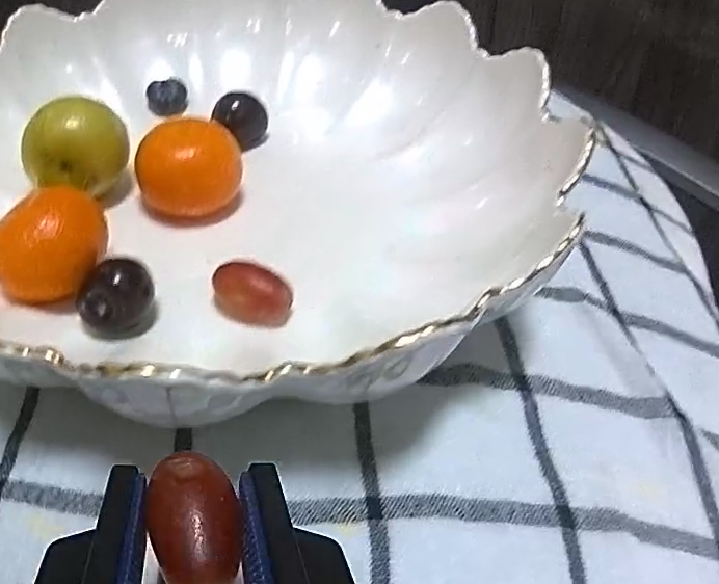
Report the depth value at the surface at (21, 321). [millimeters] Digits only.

202

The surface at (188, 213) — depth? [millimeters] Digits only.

254

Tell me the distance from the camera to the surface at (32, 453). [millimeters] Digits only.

183

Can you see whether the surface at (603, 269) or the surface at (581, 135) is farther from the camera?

surface at (603, 269)

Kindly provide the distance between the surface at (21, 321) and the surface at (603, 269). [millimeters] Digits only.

237

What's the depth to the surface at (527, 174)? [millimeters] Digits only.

245

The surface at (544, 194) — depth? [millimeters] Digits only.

221

